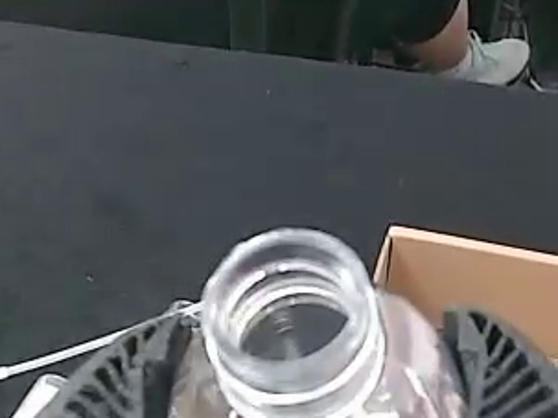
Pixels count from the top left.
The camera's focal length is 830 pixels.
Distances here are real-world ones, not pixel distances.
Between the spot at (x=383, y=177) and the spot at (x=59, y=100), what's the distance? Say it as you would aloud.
eighteen centimetres
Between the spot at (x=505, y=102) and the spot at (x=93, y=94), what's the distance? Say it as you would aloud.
twenty-two centimetres
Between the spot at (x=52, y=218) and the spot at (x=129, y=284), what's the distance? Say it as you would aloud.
six centimetres
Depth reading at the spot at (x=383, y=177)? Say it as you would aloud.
forty centimetres
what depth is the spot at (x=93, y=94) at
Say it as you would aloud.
forty-six centimetres
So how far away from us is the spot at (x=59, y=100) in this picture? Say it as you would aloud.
forty-five centimetres
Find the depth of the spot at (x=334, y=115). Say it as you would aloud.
forty-three centimetres
